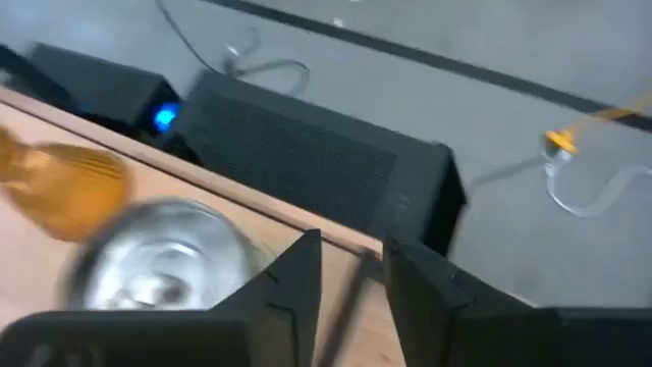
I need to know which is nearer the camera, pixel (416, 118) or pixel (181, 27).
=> Pixel (416, 118)
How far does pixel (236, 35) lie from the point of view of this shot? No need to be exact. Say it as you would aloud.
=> One hundred fifty-seven centimetres
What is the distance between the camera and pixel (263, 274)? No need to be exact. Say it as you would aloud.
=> Seven centimetres
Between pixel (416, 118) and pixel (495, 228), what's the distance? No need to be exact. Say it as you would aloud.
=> Fifty-two centimetres
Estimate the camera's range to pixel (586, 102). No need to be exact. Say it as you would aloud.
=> One hundred thirty centimetres
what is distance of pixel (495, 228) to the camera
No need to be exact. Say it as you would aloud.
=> One hundred eighteen centimetres
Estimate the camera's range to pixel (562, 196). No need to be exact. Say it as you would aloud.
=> One hundred nineteen centimetres
